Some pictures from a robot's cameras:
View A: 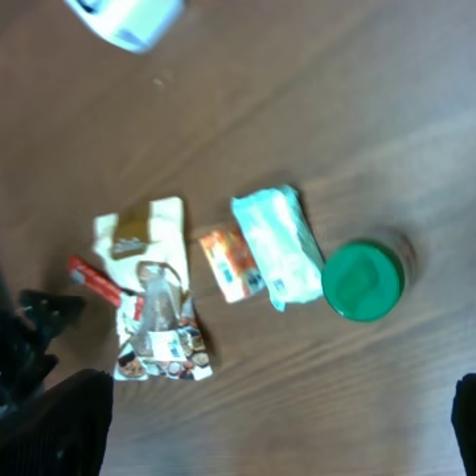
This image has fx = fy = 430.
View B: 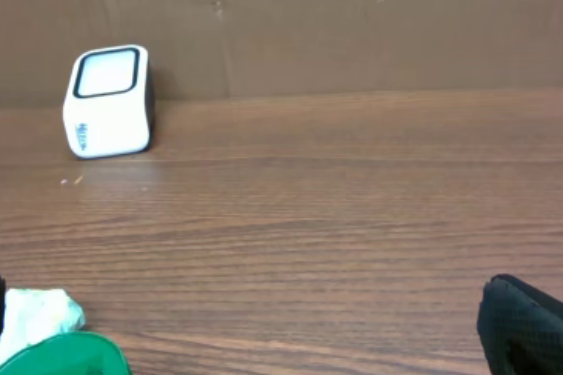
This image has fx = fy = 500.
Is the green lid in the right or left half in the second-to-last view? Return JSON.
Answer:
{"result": "right"}
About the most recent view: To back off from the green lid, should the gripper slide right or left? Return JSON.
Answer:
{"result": "right"}
